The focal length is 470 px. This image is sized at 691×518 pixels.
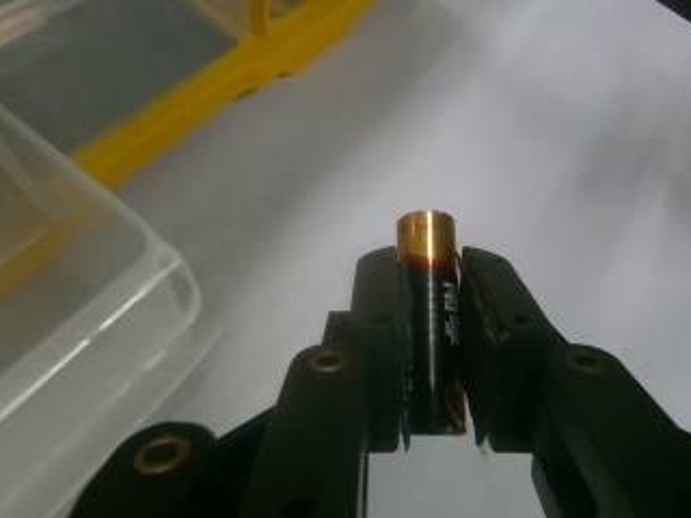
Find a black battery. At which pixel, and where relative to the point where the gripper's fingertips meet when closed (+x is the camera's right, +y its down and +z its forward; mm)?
[430,324], offset (-3, 5, -27)

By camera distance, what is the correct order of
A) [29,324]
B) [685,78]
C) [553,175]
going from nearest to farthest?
[29,324] → [553,175] → [685,78]

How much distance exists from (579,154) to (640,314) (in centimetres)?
10.0

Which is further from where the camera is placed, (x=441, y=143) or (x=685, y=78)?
(x=685, y=78)

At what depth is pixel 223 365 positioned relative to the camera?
19.2cm

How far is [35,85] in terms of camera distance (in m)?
0.219

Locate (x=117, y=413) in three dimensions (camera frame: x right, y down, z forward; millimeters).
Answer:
(-83, 57, 179)

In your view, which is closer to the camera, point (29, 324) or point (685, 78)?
point (29, 324)

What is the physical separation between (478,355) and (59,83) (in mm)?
232

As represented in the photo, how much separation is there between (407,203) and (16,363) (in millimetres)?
172

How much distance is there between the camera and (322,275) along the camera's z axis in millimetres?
214

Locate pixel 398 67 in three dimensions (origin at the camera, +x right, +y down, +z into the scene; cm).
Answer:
(3.1, -11.2, 27.3)

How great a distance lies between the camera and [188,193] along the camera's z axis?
21.9 cm

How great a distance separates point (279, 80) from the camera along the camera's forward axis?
0.834ft

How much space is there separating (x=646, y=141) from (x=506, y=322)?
0.287 m

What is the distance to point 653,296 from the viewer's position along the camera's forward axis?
0.237 metres

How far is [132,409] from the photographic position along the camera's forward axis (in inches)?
7.09

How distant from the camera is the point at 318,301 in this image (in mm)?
209
